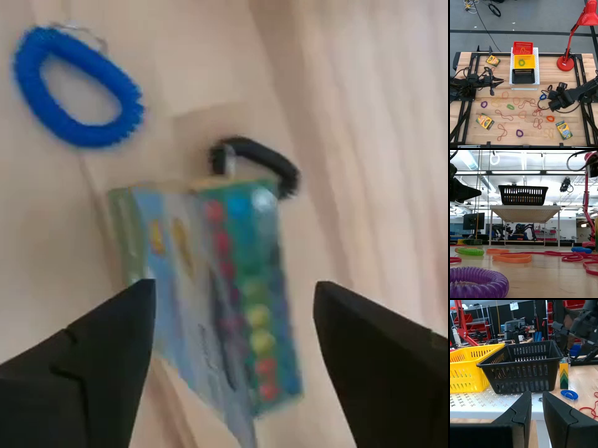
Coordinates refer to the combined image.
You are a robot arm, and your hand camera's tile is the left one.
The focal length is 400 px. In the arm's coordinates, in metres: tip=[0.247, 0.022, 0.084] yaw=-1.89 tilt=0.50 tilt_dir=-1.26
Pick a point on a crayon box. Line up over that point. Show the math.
Crayon box: pixel (214, 292)
Where the gripper would land: (242, 296)
Offset right in the picture ≈ -0.009 m
Offset up in the picture ≈ 0.001 m
Picture right, in the arm's axes = (cos(yaw), sin(yaw)) = (cos(-1.89), sin(-1.89)) = (-0.314, -0.949)
Picture up, in the arm's axes = (-sin(yaw), cos(yaw)) = (0.949, -0.314)
Move = offset right * picture right + offset up * picture up = -0.009 * (-0.314, -0.949) + 0.001 * (0.949, -0.314) = (0.004, 0.008) m
New position = tip + move = (0.247, 0.022) + (0.004, 0.008) = (0.251, 0.030) m
Length of the move = sqrt(0.004^2 + 0.008^2) = 0.009 m
Lined up before the move (within 0.02 m)? 0.009 < 0.02, so yes
